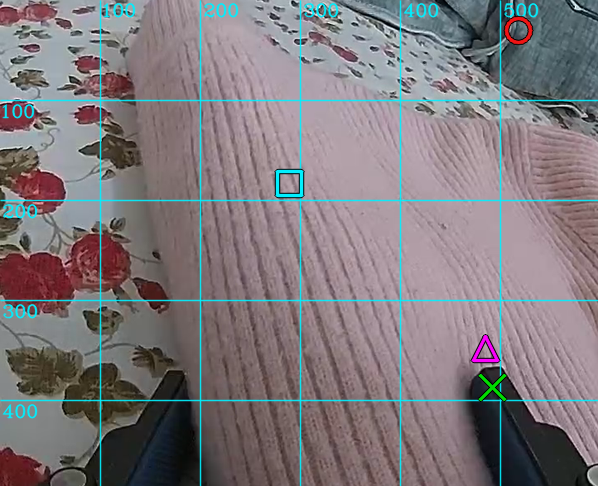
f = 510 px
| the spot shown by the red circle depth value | 458 mm |
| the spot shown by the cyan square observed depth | 128 mm |
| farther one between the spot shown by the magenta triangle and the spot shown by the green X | the spot shown by the magenta triangle |
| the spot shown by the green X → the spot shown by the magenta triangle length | 21 mm |
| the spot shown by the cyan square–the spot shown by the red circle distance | 450 mm |
